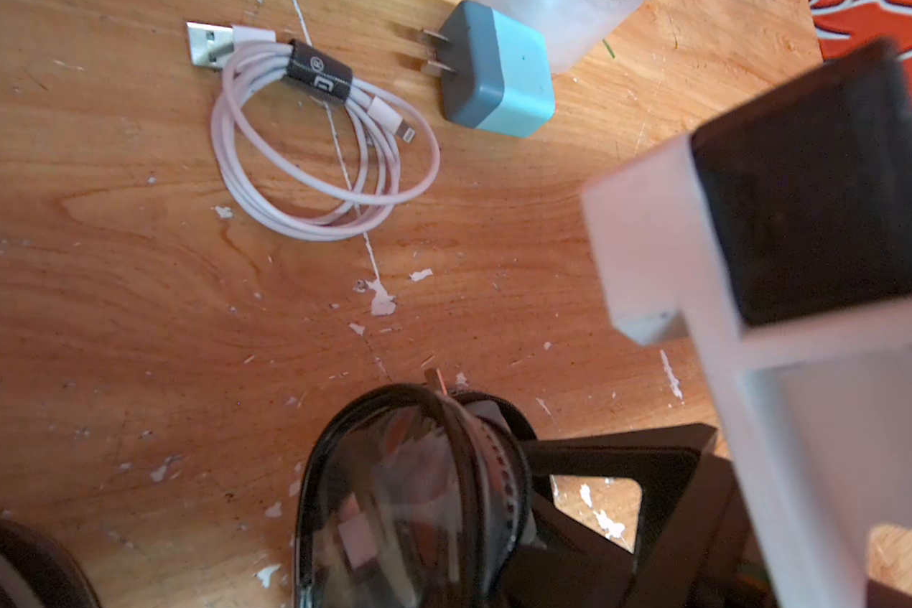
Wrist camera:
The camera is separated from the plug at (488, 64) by 20 cm.
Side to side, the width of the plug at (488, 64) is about 6 cm.
